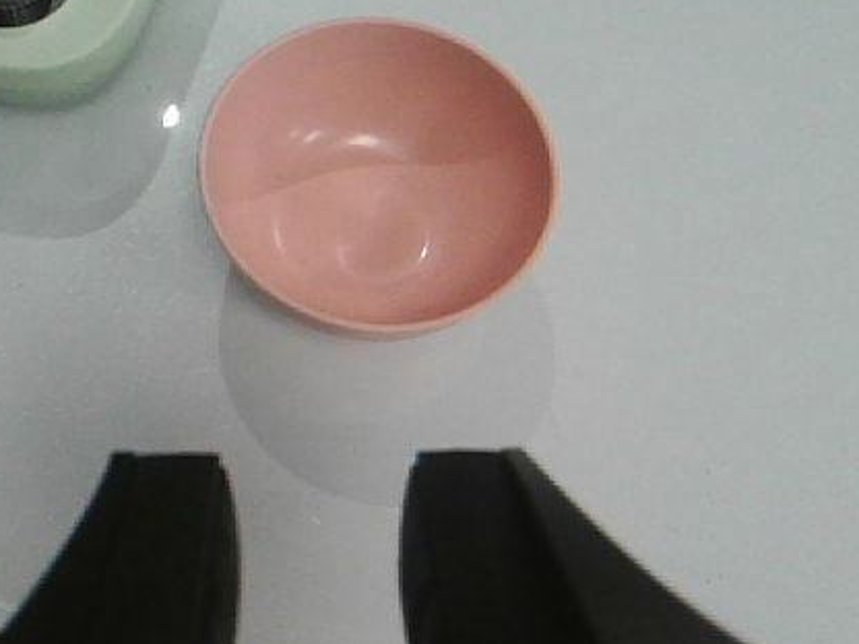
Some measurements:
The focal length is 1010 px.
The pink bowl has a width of 13.5 centimeters.
